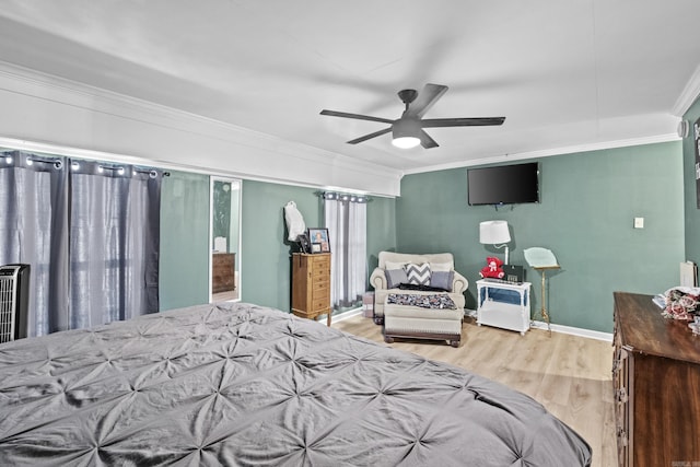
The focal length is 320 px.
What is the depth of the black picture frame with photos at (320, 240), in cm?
424.2
